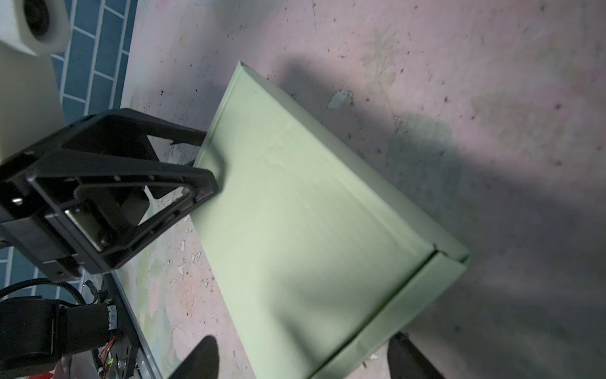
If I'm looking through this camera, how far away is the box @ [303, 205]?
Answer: Depth: 10.9cm.
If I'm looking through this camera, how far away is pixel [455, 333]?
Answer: Depth: 10.2cm.
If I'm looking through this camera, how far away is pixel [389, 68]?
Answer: Depth: 13.9cm.
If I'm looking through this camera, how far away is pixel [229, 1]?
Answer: Depth: 26.6cm.
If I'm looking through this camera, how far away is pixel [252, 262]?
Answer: Depth: 12.7cm.
